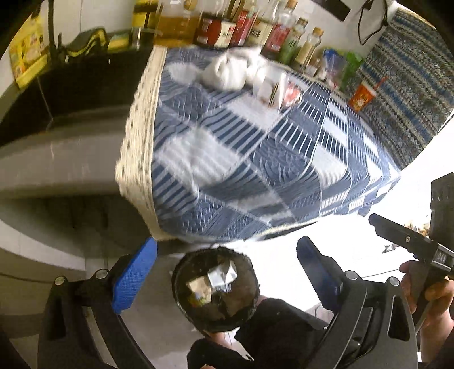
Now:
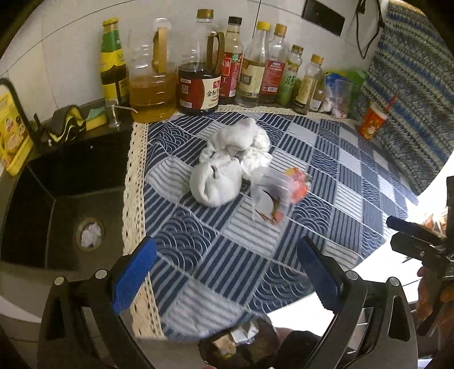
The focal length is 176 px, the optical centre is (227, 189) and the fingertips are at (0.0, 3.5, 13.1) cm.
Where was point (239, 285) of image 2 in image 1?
[240, 140]
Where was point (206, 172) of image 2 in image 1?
[222, 58]
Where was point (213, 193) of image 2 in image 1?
[225, 71]
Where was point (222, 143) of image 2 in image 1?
[233, 55]
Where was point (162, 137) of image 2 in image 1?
[180, 54]
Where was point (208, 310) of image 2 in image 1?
[207, 152]
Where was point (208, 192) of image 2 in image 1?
[221, 70]
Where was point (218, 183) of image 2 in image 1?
[230, 68]
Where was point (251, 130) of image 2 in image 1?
[257, 53]
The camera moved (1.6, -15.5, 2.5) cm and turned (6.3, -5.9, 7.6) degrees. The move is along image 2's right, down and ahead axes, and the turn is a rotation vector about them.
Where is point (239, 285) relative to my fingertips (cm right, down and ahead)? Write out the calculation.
Match in image 1: (240, 140)
Lens distortion: too large to triangulate
Depth by eye ≈ 18.8 cm
Right of the camera ≈ 1.4 cm
Down from the camera ≈ 11.5 cm
From the fingertips = (right, down, depth) - fingertips = (1.4, 11.5, 18.8) - (0.0, 3.5, 13.1) = (1.4, 8.0, 5.7) cm
Between the fingers? no
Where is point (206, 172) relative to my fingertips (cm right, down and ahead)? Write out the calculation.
Match in image 1: (222, 58)
Lens distortion: too large to triangulate
Depth by eye ≈ 21.4 cm
Right of the camera = (x - centre x) × depth / focal length = (206 - 227) × 21.4 / 176 = -2.6 cm
Down from the camera = (y - centre y) × depth / focal length = (172 - 189) × 21.4 / 176 = -2.1 cm
From the fingertips = (right, down, depth) - fingertips = (-2.6, -2.1, 21.4) - (0.0, 3.5, 13.1) = (-2.6, -5.6, 8.3) cm
Between the fingers? no
